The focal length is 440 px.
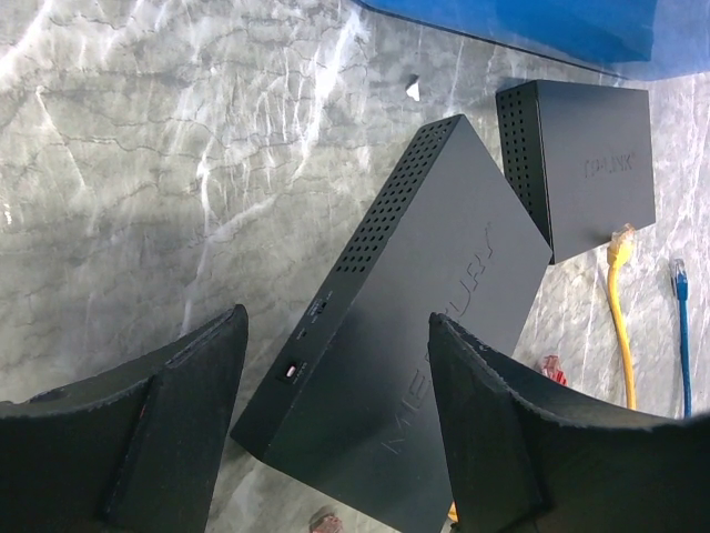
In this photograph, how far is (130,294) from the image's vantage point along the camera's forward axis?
0.433ft

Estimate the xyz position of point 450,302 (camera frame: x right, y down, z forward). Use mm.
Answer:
(40, 14, 177)

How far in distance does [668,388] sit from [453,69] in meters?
0.40

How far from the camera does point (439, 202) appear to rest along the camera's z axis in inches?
6.89

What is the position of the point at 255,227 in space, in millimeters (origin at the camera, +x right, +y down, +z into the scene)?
(-35, -15, 157)

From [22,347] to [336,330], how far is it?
0.292ft

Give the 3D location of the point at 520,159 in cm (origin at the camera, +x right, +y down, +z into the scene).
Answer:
(9.2, -6.1, 23.9)

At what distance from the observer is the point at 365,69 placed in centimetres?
18.6

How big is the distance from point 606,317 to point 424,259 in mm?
244

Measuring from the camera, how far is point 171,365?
94 mm

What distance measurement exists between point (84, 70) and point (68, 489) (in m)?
0.11

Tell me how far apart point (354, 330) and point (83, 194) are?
0.09 meters

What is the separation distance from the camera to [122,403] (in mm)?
73

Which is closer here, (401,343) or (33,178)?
(33,178)

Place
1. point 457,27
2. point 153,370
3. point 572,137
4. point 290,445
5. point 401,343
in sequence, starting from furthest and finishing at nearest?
point 572,137 > point 457,27 > point 401,343 > point 290,445 > point 153,370

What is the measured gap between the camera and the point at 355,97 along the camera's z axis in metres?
0.18

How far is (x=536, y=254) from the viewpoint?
0.703 feet

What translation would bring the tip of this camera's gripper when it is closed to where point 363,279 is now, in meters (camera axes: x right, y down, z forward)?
(0.009, -0.014, 0.005)

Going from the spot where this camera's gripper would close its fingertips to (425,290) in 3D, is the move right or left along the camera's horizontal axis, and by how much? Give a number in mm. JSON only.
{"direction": "right", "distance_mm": 34}

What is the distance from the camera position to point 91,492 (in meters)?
0.07

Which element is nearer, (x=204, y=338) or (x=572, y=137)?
(x=204, y=338)

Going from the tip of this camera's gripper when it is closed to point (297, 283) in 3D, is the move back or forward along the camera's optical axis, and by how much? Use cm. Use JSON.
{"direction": "forward", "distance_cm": 1.8}

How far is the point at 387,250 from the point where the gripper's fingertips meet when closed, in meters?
0.03

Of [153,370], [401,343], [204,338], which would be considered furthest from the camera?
[401,343]

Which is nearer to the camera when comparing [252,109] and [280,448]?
[280,448]

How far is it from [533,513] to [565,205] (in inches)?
8.29

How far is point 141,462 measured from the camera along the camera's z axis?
78 millimetres
